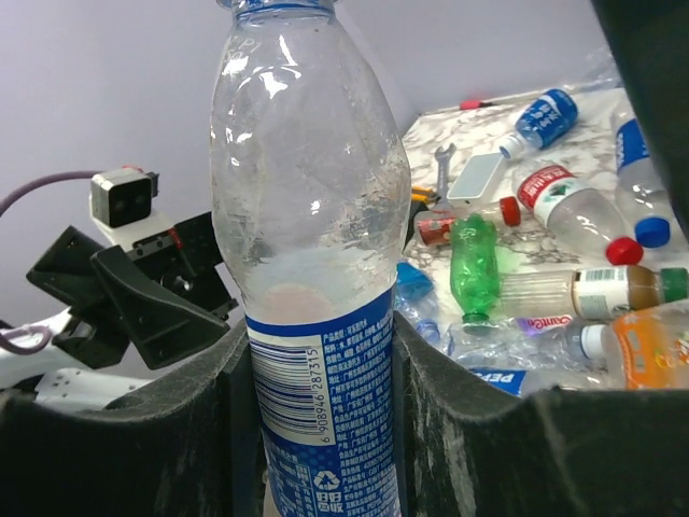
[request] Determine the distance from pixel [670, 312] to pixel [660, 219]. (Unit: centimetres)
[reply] Around 13.0 cm
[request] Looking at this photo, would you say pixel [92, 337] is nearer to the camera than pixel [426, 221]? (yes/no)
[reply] Yes
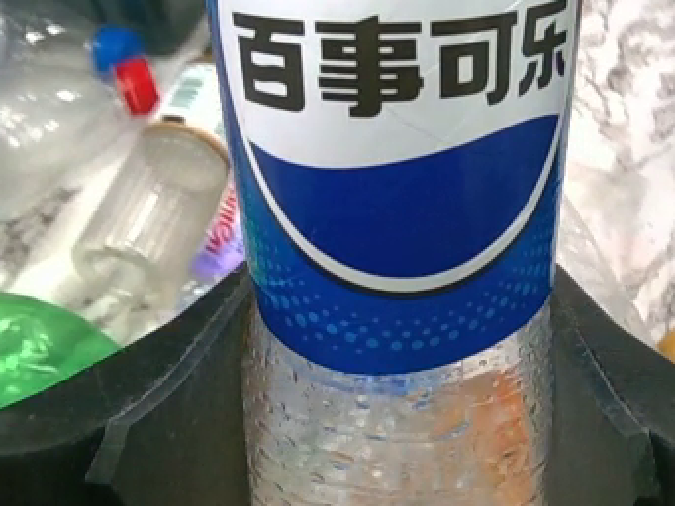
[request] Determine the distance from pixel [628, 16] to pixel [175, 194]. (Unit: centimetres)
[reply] Around 34.2 cm
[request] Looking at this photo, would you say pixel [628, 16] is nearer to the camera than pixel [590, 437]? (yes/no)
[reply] No
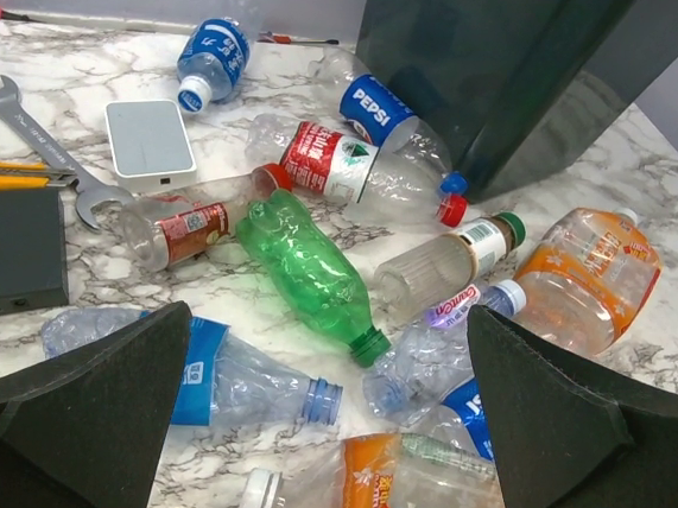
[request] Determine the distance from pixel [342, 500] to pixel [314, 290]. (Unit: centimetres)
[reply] Around 15.0 cm
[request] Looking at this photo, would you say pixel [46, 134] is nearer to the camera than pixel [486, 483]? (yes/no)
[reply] No
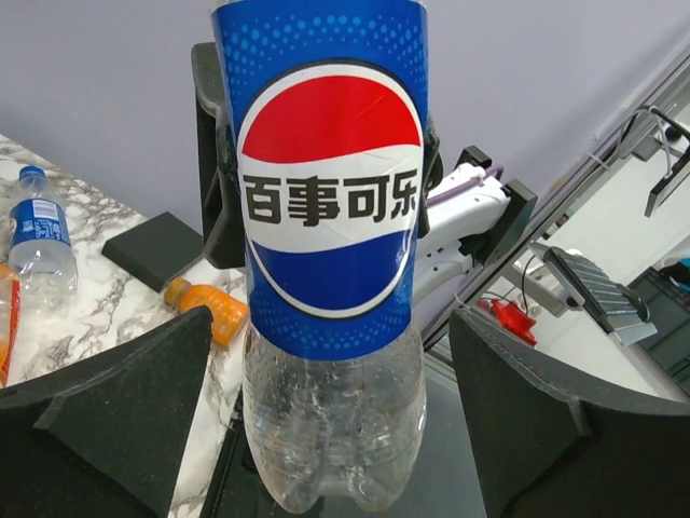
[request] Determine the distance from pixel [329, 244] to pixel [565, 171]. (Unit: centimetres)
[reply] Around 72.9 cm
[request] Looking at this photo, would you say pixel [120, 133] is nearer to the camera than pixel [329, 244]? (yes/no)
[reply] No
